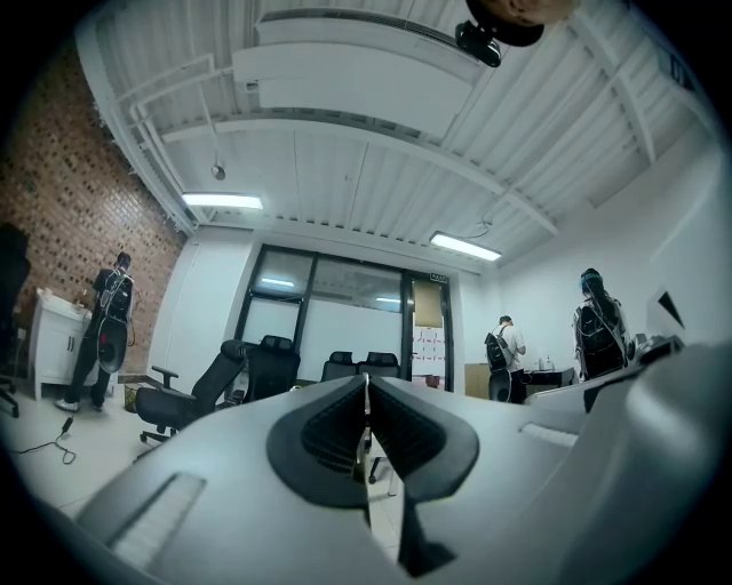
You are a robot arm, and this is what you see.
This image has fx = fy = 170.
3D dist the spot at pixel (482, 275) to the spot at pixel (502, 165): 2.09 m.
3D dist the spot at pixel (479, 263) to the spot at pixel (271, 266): 3.72 m.
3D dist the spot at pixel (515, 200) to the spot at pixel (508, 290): 1.68 m.
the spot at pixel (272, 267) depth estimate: 2.51 m.
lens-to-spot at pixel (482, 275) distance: 2.88 m.
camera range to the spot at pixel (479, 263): 2.95 m.
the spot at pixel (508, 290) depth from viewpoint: 2.47 m.
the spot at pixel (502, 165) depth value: 1.23 m.
